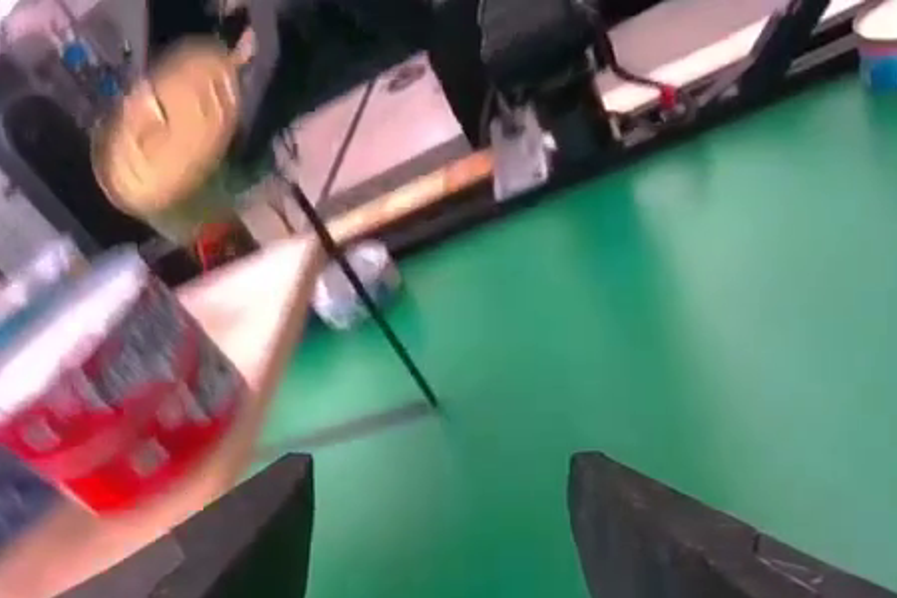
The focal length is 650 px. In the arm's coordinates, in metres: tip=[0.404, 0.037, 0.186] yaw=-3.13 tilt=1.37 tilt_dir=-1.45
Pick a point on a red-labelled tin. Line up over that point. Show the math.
Red-labelled tin: pixel (112, 389)
Spot straight below the gripper: below the picture
Offset right in the picture ≈ -0.120 m
Offset up in the picture ≈ 0.104 m
Picture right, in the arm's axes = (cos(yaw), sin(yaw)) = (cos(-3.13), sin(-3.13)) = (-1.000, -0.012)
Picture up, in the arm's axes = (-sin(yaw), cos(yaw)) = (0.012, -1.000)
Move = offset right × picture right + offset up × picture up = -0.120 × (-1.000, -0.012) + 0.104 × (0.012, -1.000) = (0.121, -0.103) m
New position = tip + move = (0.404, 0.037) + (0.121, -0.103) = (0.525, -0.066) m
Distance to move = √(0.121² + (-0.103)²) = 0.159 m
Lined up before moving (within 0.02 m)? 0.159 ≥ 0.02, so no
